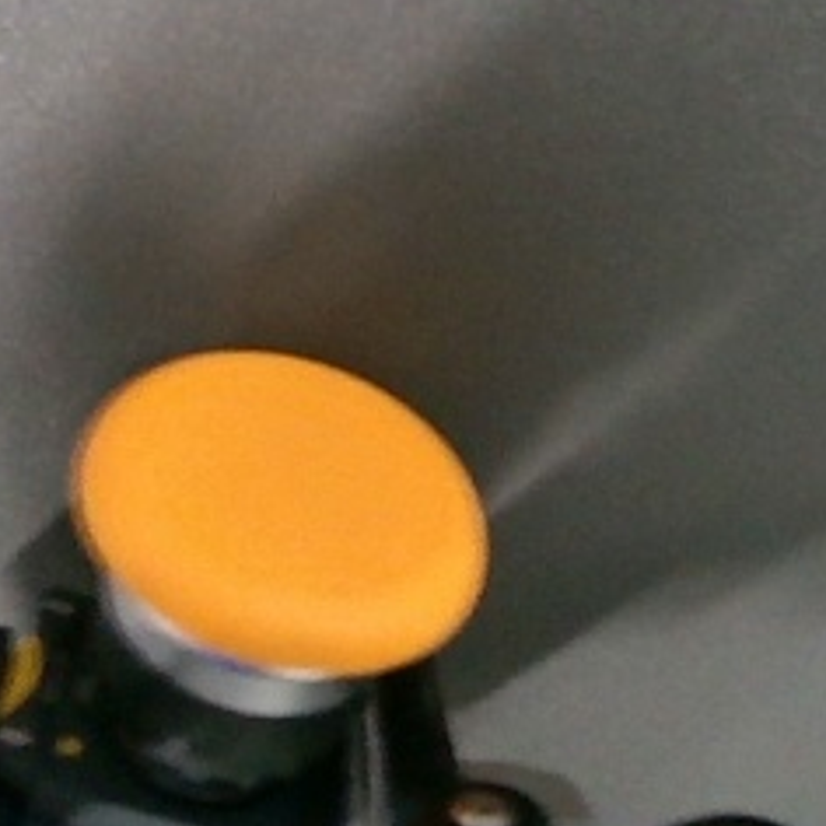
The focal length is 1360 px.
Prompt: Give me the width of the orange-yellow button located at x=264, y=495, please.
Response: 39 millimetres.

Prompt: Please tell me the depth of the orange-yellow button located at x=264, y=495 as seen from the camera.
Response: 125 millimetres.

